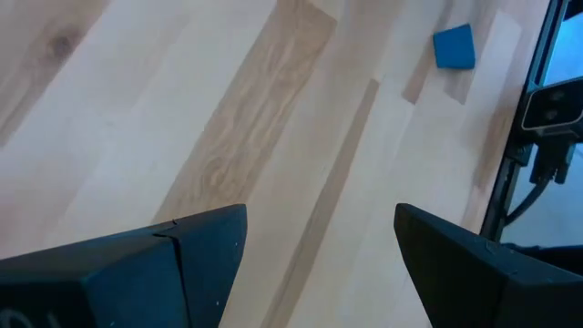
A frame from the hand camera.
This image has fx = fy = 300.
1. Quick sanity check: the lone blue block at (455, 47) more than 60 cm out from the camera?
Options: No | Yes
No
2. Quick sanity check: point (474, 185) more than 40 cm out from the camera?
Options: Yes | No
No
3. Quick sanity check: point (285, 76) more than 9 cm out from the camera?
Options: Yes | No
Yes
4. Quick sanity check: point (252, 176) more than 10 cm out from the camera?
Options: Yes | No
Yes
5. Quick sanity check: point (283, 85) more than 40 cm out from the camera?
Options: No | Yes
No
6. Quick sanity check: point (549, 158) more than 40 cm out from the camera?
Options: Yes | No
No
